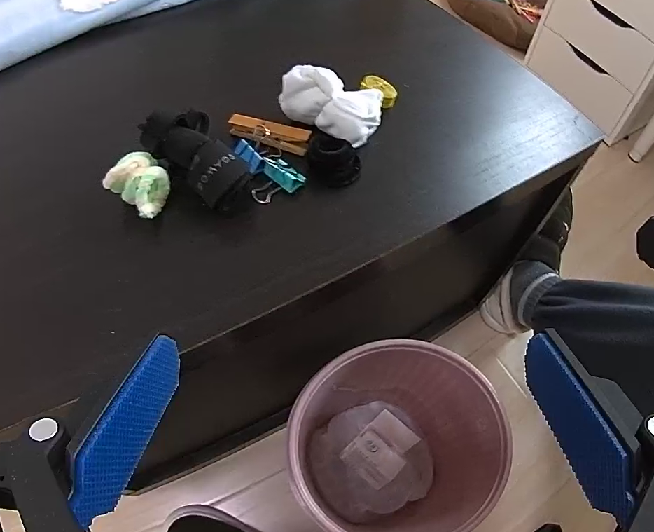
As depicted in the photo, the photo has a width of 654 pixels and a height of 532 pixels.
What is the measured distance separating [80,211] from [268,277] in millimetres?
141

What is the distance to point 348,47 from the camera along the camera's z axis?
1.237ft

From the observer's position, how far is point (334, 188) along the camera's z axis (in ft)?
0.92

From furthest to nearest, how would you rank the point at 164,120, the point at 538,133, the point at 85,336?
the point at 538,133 → the point at 164,120 → the point at 85,336

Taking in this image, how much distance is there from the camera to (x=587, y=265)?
0.73m

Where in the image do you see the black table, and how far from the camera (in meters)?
(66, 277), 0.230 meters

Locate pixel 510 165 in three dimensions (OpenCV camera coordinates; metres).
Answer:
(0.142, -0.076, 0.306)

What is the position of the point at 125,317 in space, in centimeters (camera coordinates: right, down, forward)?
(-11.3, 3.1, 22.2)

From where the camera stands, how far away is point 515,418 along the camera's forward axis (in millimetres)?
583

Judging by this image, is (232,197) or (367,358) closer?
(232,197)

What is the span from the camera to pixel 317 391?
39.1 cm

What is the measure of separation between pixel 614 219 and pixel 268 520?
0.90m

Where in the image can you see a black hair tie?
(334, 158)

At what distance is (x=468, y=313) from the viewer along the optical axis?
0.64m

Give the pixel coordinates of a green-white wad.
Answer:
[136,183]

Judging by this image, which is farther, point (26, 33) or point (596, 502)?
point (26, 33)

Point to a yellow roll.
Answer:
[383,87]

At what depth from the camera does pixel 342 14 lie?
416 millimetres

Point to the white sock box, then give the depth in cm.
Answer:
(380, 448), 50.6 cm

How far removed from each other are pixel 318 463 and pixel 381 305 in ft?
0.80

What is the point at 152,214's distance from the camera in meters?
0.25

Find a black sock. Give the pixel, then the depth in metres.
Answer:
(201, 157), 0.245 metres

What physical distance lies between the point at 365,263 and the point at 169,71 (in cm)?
25.2
